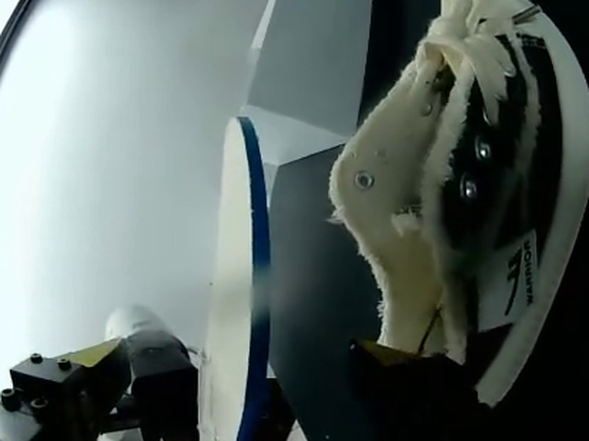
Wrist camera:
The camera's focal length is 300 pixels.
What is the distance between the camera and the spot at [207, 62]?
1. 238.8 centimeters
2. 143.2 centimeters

2.

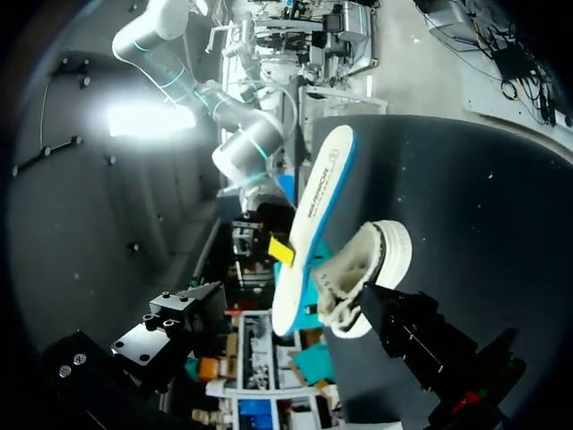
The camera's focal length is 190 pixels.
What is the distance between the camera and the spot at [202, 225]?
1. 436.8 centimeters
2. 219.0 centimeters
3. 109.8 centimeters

1.

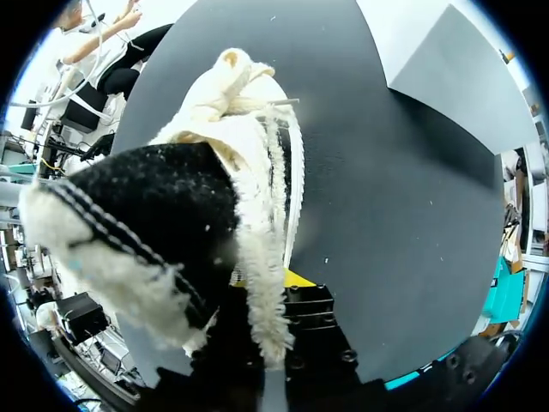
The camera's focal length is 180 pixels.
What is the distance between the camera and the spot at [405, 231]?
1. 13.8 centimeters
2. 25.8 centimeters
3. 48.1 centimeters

1.

